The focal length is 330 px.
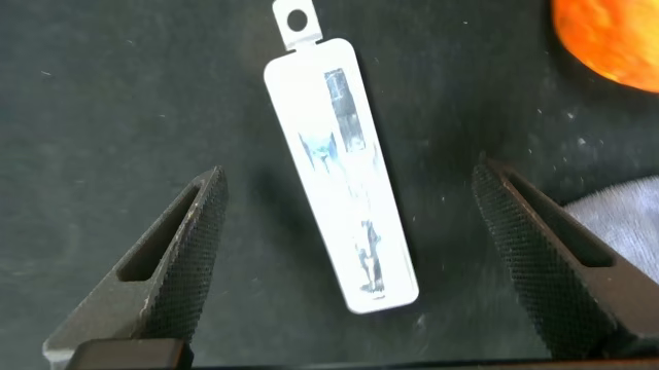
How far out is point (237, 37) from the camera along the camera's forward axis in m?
0.129

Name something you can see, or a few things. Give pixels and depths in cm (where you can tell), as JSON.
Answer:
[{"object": "clear tool case", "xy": [340, 169]}, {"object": "orange", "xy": [608, 41], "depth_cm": 9.6}]

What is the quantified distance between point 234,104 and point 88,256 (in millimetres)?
111

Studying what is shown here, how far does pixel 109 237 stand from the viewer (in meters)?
0.162

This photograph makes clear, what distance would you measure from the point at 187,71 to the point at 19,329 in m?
0.179

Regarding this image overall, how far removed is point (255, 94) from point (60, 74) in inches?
3.15

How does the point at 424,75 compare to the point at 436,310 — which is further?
the point at 436,310

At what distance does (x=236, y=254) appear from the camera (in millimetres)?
163

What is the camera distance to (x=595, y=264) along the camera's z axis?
74 mm

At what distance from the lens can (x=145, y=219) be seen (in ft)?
0.519

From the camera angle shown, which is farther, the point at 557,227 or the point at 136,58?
the point at 136,58

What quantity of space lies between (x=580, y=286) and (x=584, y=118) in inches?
3.93

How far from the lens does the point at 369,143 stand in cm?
13.7

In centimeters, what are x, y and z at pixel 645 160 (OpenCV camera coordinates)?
(13.7, -1.0, 14.0)

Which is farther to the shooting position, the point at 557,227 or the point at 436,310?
the point at 436,310

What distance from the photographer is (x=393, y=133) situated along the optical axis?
0.463 ft

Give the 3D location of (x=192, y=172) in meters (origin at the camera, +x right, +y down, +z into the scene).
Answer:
(-0.059, -0.005, 0.150)

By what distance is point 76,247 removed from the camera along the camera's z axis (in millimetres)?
164
